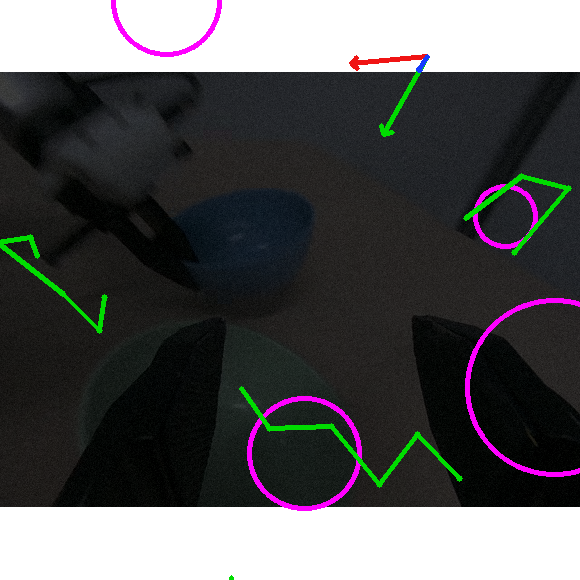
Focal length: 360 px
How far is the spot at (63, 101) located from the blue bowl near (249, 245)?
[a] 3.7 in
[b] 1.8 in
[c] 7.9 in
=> [c] 7.9 in
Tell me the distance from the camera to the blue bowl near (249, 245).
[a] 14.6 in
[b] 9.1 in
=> [a] 14.6 in
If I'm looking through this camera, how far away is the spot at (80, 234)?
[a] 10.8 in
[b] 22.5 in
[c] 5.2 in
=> [a] 10.8 in
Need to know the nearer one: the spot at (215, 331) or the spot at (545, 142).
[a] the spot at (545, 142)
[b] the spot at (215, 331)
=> [b] the spot at (215, 331)
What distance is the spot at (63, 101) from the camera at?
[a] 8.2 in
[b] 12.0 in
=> [a] 8.2 in
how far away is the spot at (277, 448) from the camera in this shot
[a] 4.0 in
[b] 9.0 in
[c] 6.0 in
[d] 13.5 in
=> [b] 9.0 in
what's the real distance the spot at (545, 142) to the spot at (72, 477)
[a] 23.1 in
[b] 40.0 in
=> [b] 40.0 in
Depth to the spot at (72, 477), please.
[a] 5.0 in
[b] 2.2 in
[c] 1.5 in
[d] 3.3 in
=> [b] 2.2 in
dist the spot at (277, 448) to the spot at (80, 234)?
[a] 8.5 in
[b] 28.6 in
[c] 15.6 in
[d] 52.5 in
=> [a] 8.5 in
